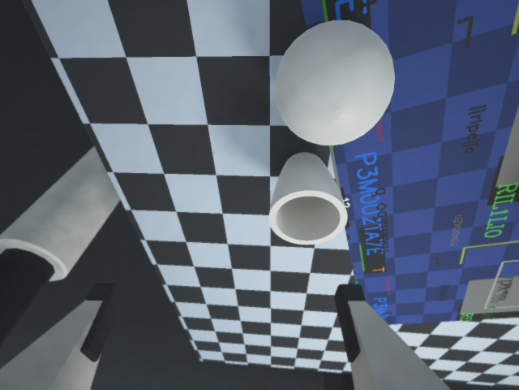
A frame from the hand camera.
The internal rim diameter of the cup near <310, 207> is 4.5cm.
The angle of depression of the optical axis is 49°.
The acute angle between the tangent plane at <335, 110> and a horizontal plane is 6°.
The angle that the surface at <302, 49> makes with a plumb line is 23°.
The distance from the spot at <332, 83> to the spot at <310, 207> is 11.9cm.
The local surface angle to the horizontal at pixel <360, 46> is 52°.
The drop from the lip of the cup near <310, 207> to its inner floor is 6.0cm.
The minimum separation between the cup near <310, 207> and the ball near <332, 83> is 2.4cm.
